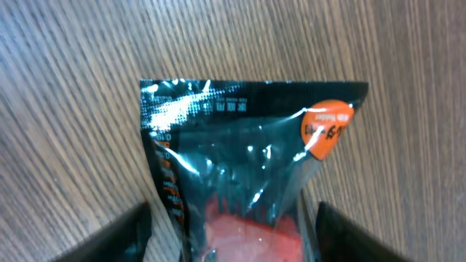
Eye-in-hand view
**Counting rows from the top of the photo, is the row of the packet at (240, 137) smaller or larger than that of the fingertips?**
Smaller

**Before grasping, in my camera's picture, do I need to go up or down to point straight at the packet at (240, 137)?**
Up

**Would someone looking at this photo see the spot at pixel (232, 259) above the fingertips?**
No

